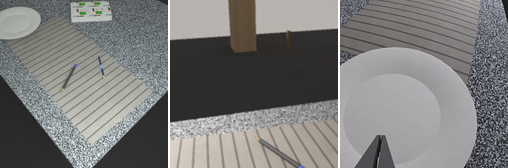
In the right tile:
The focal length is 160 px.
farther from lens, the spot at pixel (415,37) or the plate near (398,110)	spot at pixel (415,37)
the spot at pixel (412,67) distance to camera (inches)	11
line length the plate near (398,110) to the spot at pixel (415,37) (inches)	7
